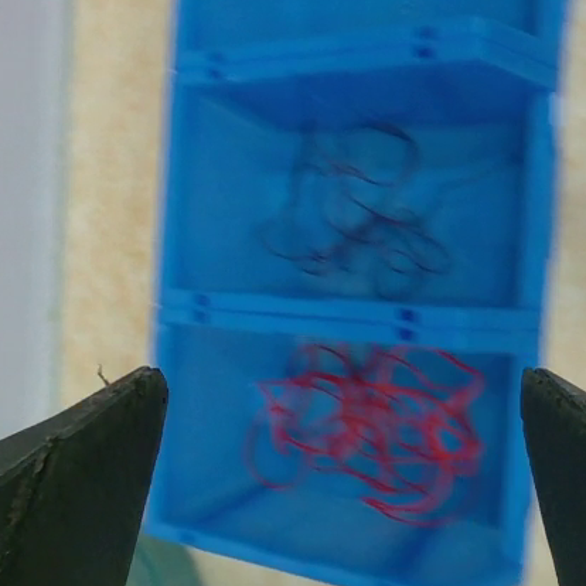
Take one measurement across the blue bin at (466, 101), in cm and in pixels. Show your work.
Actual size ≈ 24.0 cm
Opposite edges: (167, 173), (554, 186)
Size in pixels = √((554 − 167)² + (186 − 173)²) = 387 px
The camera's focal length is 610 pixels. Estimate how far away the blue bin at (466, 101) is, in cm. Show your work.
Depth = focal length × actual size ÷ size in pixels = 610 × 24.0 ÷ 387 = 37.8 cm
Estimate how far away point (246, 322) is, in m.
0.371
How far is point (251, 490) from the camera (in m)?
0.464
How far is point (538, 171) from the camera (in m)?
0.356
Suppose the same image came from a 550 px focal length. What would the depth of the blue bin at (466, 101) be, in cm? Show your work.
Depth = focal length × actual size ÷ size in pixels = 550 × 24.0 ÷ 387 = 34.1 cm
